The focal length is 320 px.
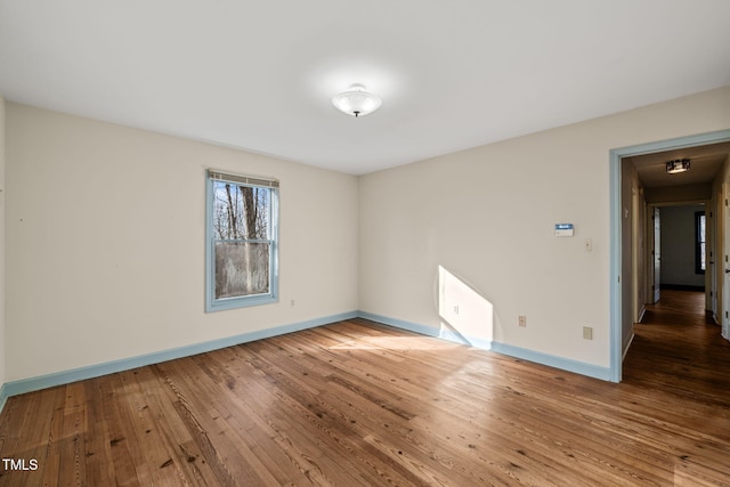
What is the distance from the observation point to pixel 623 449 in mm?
1963

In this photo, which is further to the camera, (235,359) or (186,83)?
(235,359)

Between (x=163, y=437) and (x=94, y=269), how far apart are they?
188 centimetres

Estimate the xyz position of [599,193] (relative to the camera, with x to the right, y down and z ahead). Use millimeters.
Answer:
(2220, -475, 3002)

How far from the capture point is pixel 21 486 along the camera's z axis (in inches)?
66.7

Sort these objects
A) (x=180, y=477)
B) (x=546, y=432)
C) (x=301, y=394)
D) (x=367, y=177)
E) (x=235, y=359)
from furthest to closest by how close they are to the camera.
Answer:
(x=367, y=177) → (x=235, y=359) → (x=301, y=394) → (x=546, y=432) → (x=180, y=477)

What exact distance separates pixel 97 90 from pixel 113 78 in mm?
328

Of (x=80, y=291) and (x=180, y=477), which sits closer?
(x=180, y=477)

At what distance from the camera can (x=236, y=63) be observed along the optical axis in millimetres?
2143

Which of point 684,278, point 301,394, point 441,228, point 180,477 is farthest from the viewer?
point 684,278

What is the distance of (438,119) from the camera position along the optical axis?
3.06 m

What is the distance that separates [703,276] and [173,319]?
459 inches

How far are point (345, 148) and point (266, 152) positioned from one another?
1053 millimetres

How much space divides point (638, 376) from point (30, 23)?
17.2 feet

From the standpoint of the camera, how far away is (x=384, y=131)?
11.1 ft

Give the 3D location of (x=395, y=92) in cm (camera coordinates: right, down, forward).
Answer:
(24, -120, 253)

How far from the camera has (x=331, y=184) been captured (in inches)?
203

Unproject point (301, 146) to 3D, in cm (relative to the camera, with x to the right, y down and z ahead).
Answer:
(-78, -120, 391)

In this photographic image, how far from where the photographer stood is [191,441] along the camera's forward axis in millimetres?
2066

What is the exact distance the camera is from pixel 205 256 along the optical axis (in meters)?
3.79

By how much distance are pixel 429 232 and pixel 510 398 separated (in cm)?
237

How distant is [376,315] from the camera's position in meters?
5.21
